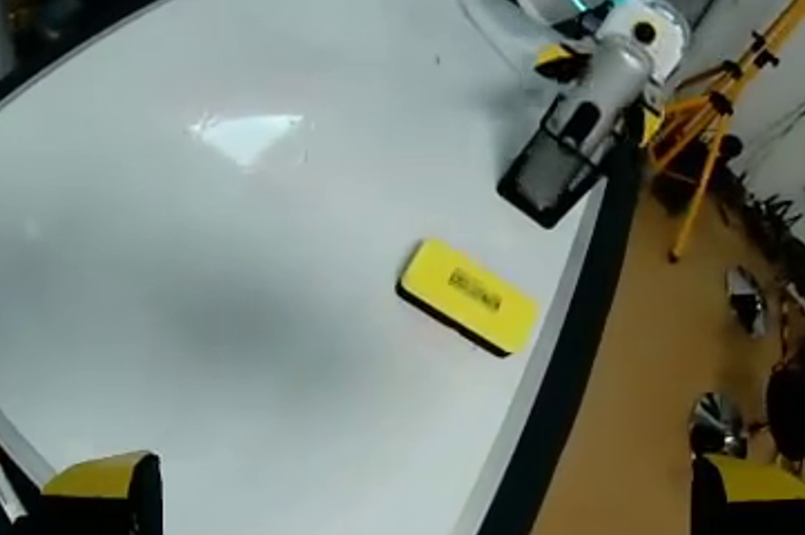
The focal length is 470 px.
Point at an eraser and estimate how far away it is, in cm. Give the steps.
Position in the image: (471, 295)
Opposite edges: (406, 258), (531, 336)
Size in pixels = sqrt((531 - 406)^2 + (336 - 258)^2) = 147 px
Real size: about 11.7 cm
Depth = focal length * real size / size in pixels = 470 * 11.7 / 147 = 37.4 cm
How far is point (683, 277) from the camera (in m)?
1.776
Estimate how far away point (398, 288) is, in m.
0.374
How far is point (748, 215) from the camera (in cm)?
231.2
